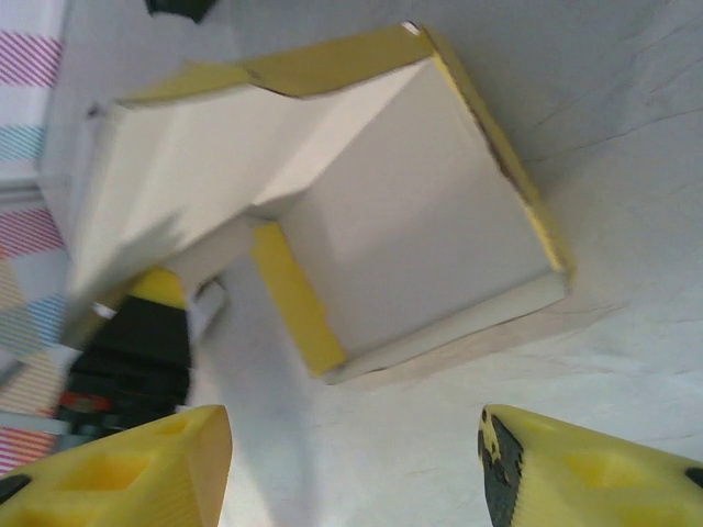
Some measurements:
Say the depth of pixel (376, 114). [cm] 26.8 centimetres
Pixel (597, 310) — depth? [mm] 218 millimetres
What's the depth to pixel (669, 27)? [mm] 174 millimetres
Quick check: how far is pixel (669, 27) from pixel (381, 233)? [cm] 17.8 centimetres
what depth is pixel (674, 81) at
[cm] 17.7 centimetres
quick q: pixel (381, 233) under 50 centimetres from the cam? yep
